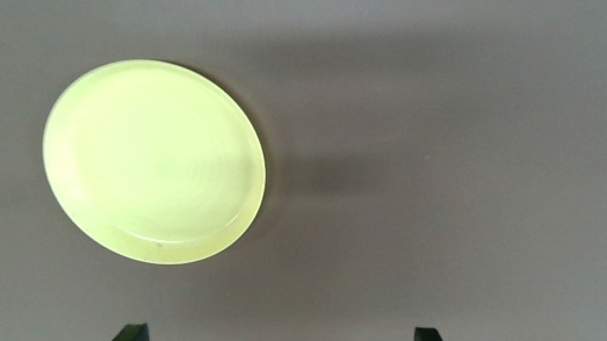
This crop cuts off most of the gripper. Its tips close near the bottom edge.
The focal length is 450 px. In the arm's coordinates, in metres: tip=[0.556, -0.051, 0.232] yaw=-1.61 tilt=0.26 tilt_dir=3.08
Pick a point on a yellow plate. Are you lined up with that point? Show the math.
Yellow plate: pixel (156, 168)
Spot straight below the gripper: (300, 140)
Error right in the picture: about -0.128 m
Error up in the picture: about -0.023 m
Picture right, in the arm's axes = (cos(yaw), sin(yaw)) = (cos(-1.61), sin(-1.61)) = (-0.039, -0.999)
Picture up, in the arm's axes = (-sin(yaw), cos(yaw)) = (0.999, -0.039)
Move = error right * picture right + error up * picture up = -0.128 * (-0.039, -0.999) + (-0.023) * (0.999, -0.039) = (-0.018, 0.129) m
Goal = tip + move = (0.556, -0.051) + (-0.018, 0.129) = (0.538, 0.078) m
Length of the move = sqrt((-0.018)^2 + 0.129^2) = 0.130 m
Lined up (within 0.02 m)? 0.130 >= 0.02, so no
